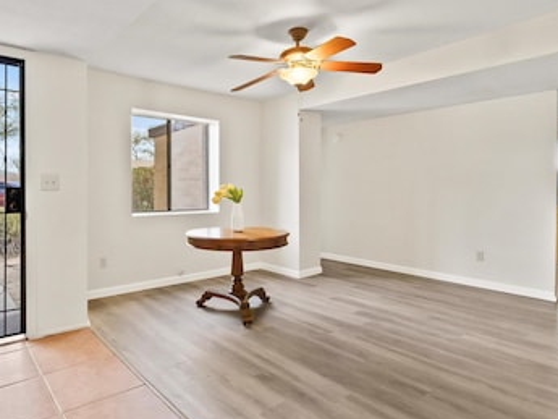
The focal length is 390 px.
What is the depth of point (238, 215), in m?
3.949
